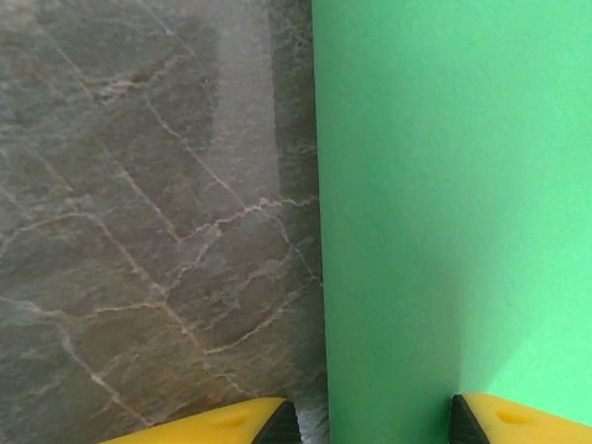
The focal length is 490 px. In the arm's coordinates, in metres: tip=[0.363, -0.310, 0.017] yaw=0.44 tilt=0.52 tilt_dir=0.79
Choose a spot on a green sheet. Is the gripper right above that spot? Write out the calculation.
Green sheet: pixel (487, 62)
Spot straight below the gripper: (368, 413)
Offset right in the picture ≈ 0.024 m
Offset up in the picture ≈ 0.064 m
Picture right, in the arm's axes = (cos(yaw), sin(yaw)) = (cos(0.44), sin(0.44)) = (0.905, 0.426)
Picture up, in the arm's axes = (-sin(yaw), cos(yaw)) = (-0.426, 0.905)
Move = offset right * picture right + offset up * picture up = 0.024 * (0.905, 0.426) + 0.064 * (-0.426, 0.905) = (-0.006, 0.068) m
New position = tip + move = (0.363, -0.310) + (-0.006, 0.068) = (0.357, -0.242) m
Distance to move = sqrt((-0.006)^2 + 0.068^2) = 0.068 m
Lined up (within 0.02 m)? 0.068 >= 0.02, so no
